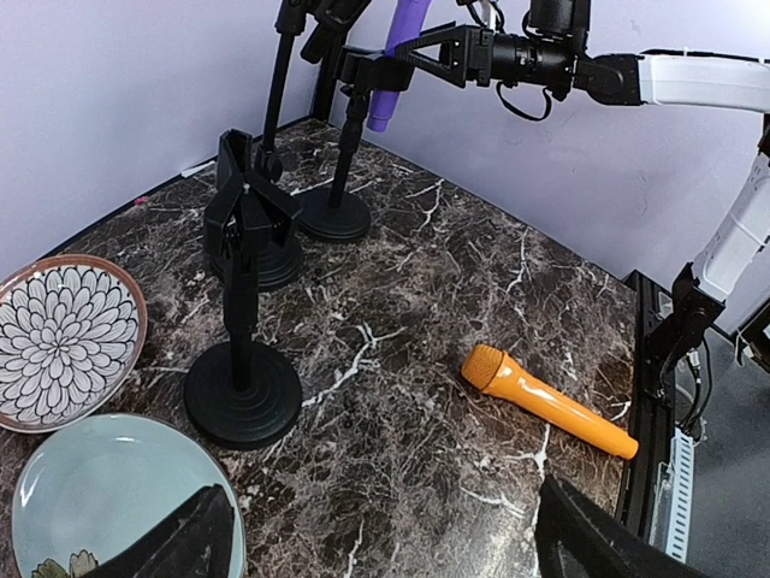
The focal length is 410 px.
Input: Looking at this frame, how far are the fingertips from the patterned plate at pixel (73,310)? A rough figure will do. Don't use digits.
Output: forty-one centimetres
Input: How far must the end effector travel sideways and vertically to aim directly at the glittery microphone at pixel (386,101)? A rough figure will do. Don't use digits.
Output: right by one centimetre; up by eleven centimetres
Input: How much space is there between your fingertips and the orange microphone at pixel (490,370)? A rough figure will do. Don't use digits.
Output: thirty-two centimetres
